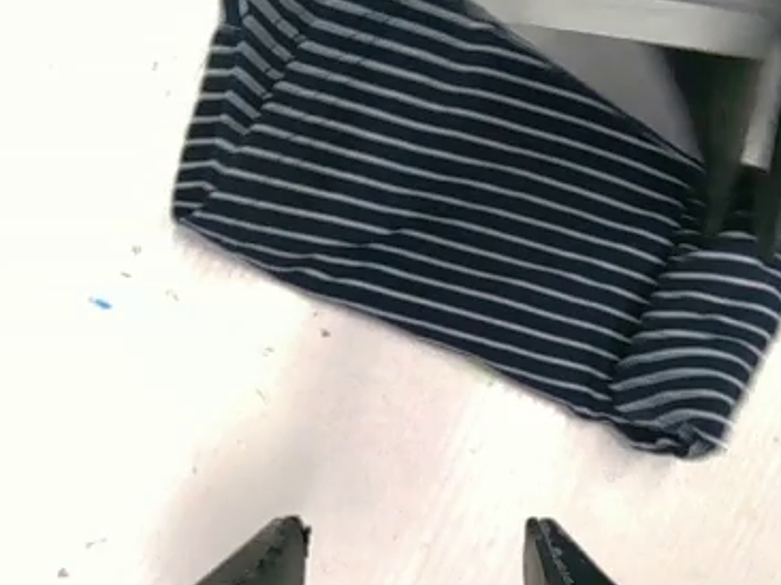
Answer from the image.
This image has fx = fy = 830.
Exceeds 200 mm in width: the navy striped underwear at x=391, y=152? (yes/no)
no

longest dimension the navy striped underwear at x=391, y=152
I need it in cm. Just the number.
19.1

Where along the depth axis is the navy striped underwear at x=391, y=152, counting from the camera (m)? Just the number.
0.253

